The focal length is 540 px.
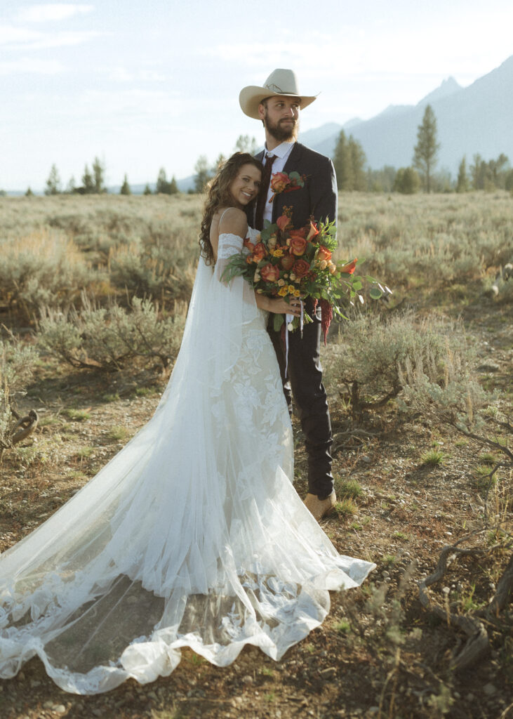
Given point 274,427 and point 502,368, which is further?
point 502,368

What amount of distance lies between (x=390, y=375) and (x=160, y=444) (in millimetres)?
2618

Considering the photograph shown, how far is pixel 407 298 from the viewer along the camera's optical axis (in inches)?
320

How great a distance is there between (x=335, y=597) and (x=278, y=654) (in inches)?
20.1

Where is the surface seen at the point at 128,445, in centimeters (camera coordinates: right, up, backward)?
(-77, -52, -324)

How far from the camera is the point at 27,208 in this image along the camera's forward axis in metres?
22.3

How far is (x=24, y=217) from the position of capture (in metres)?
17.8

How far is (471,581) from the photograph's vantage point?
270cm

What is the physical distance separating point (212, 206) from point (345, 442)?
225 centimetres

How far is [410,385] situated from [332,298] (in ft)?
6.07

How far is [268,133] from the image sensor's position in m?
3.29

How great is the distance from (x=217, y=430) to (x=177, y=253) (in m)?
7.34

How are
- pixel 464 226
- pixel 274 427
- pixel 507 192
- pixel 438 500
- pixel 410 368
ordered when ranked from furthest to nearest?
pixel 507 192, pixel 464 226, pixel 410 368, pixel 438 500, pixel 274 427

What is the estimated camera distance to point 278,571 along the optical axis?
2670 mm

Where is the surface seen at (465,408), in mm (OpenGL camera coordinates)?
(1620, -378, -4156)

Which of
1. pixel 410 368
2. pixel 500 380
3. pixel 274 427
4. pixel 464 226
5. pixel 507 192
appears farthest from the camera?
pixel 507 192

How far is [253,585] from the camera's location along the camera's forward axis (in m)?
2.59

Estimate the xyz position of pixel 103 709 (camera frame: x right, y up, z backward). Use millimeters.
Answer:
(-591, -1351, -2072)

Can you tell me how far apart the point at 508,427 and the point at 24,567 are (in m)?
2.63

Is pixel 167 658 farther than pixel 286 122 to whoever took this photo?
No

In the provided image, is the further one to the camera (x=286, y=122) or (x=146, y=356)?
(x=146, y=356)

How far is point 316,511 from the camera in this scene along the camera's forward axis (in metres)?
3.38

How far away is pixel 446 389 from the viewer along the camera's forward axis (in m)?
4.16
